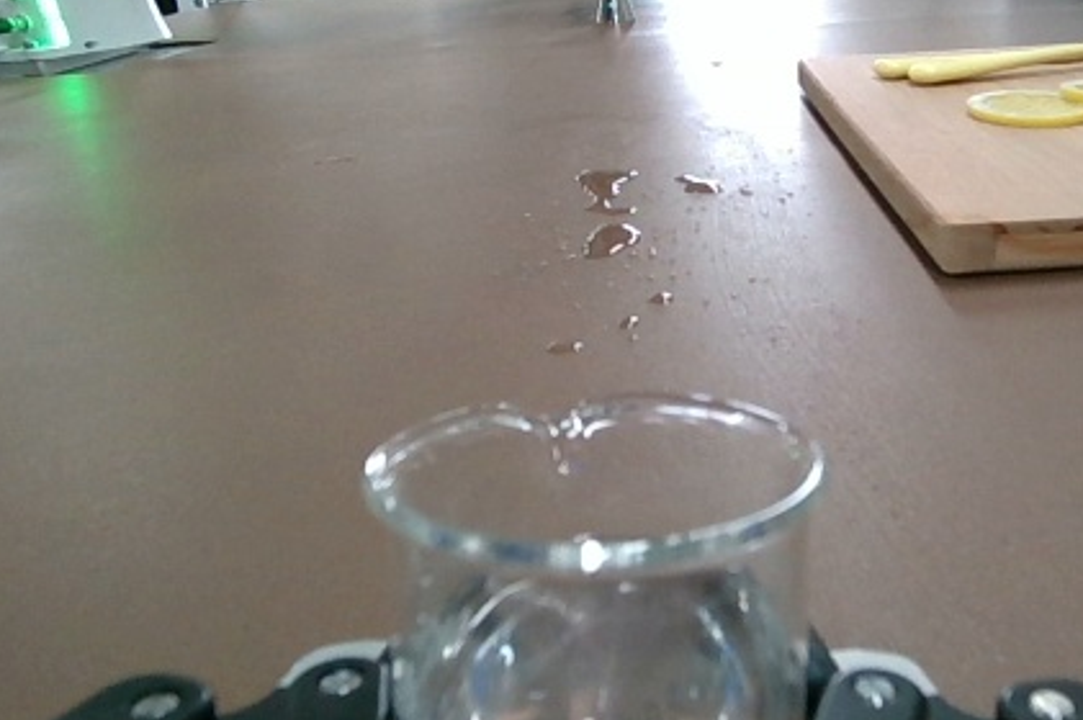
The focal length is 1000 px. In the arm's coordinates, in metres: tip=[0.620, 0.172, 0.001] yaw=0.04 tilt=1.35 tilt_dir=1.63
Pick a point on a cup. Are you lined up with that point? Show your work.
Cup: pixel (600, 646)
Spot straight below the gripper: (631, 654)
Offset right in the picture ≈ 0.001 m
Offset up in the picture ≈ -0.039 m
Picture right, in the arm's axes = (cos(yaw), sin(yaw)) = (cos(0.04), sin(0.04)) = (0.999, 0.040)
Picture up, in the arm's axes = (-sin(yaw), cos(yaw)) = (-0.040, 0.999)
Move = offset right × picture right + offset up × picture up = 0.001 × (0.999, 0.040) + (-0.039) × (-0.040, 0.999) = (0.003, -0.039) m
Goal = tip + move = (0.620, 0.172) + (0.003, -0.039) = (0.623, 0.133) m
Distance to move = √(0.003² + (-0.039)²) = 0.039 m
Lined up (within 0.02 m)? 0.039 ≥ 0.02, so no
